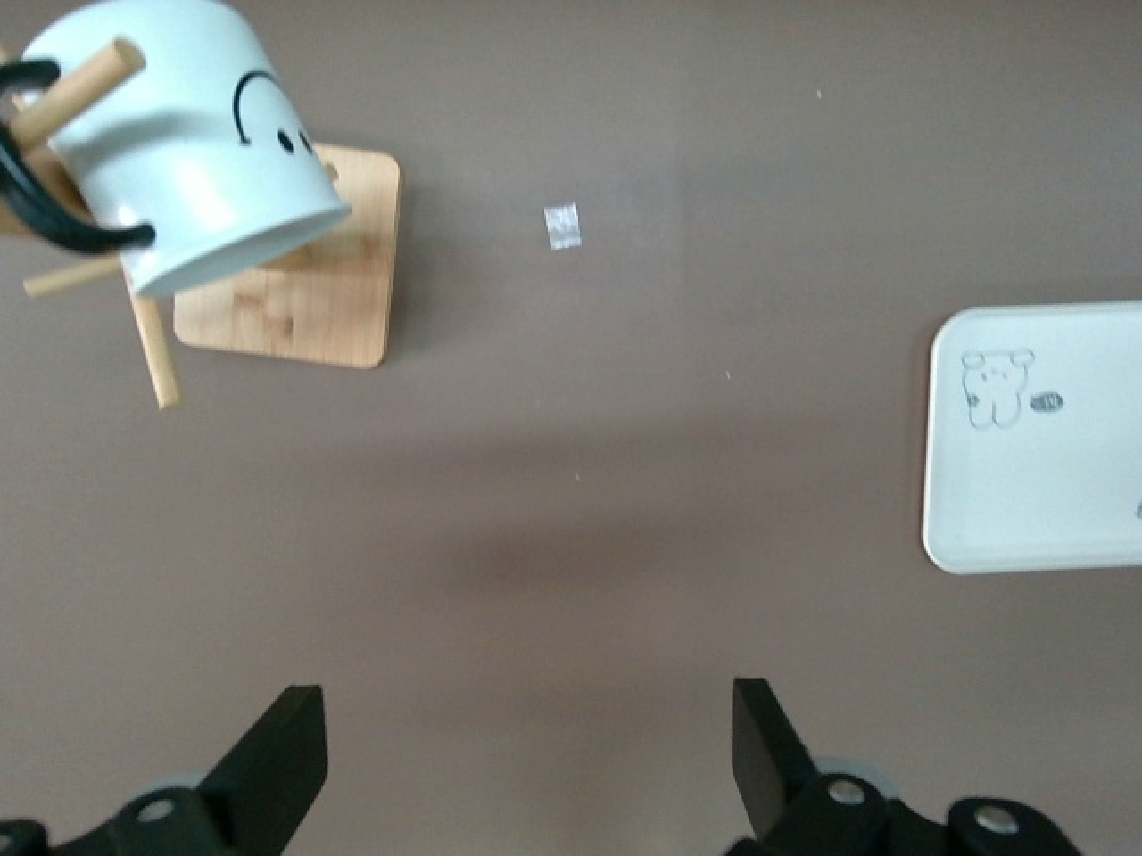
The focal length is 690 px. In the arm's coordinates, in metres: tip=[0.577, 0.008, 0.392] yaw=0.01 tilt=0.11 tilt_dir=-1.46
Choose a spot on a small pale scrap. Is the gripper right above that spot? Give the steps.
Small pale scrap: at (561, 218)
Spot straight below the gripper: (558, 416)
Offset right in the image ≈ 0.007 m
Offset up in the image ≈ 0.154 m
Image right, in the arm's axes = (cos(yaw), sin(yaw)) = (cos(0.01), sin(0.01)) = (1.000, 0.010)
Image up, in the arm's axes = (-sin(yaw), cos(yaw)) = (-0.010, 1.000)
Move = offset right * image right + offset up * image up = 0.007 * (1.000, 0.010) + 0.154 * (-0.010, 1.000) = (0.005, 0.154) m
Target = tip + move = (0.577, 0.008) + (0.005, 0.154) = (0.582, 0.162) m
Distance to move = sqrt(0.005^2 + 0.154^2) = 0.154 m
Lined up (within 0.02 m)? 0.154 >= 0.02, so no
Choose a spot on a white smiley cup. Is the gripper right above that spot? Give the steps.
White smiley cup: at (197, 150)
Spot straight below the gripper: (558, 416)
Offset right in the image ≈ -0.124 m
Offset up in the image ≈ 0.149 m
Image right, in the arm's axes = (cos(yaw), sin(yaw)) = (cos(0.01), sin(0.01)) = (1.000, 0.010)
Image up, in the arm's axes = (-sin(yaw), cos(yaw)) = (-0.010, 1.000)
Move = offset right * image right + offset up * image up = -0.124 * (1.000, 0.010) + 0.149 * (-0.010, 1.000) = (-0.125, 0.148) m
Target = tip + move = (0.577, 0.008) + (-0.125, 0.148) = (0.452, 0.156) m
Distance to move = sqrt((-0.125)^2 + 0.148^2) = 0.194 m
Lined up (within 0.02 m)? 0.194 >= 0.02, so no
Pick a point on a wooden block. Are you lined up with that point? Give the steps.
Wooden block: at (314, 304)
Spot straight below the gripper: (558, 416)
Offset right in the image ≈ -0.184 m
Offset up in the image ≈ 0.094 m
Image right, in the arm's axes = (cos(yaw), sin(yaw)) = (cos(0.01), sin(0.01)) = (1.000, 0.010)
Image up, in the arm's axes = (-sin(yaw), cos(yaw)) = (-0.010, 1.000)
Move = offset right * image right + offset up * image up = -0.184 * (1.000, 0.010) + 0.094 * (-0.010, 1.000) = (-0.185, 0.092) m
Target = tip + move = (0.577, 0.008) + (-0.185, 0.092) = (0.392, 0.100) m
Distance to move = sqrt((-0.185)^2 + 0.092^2) = 0.207 m
Lined up (within 0.02 m)? 0.207 >= 0.02, so no
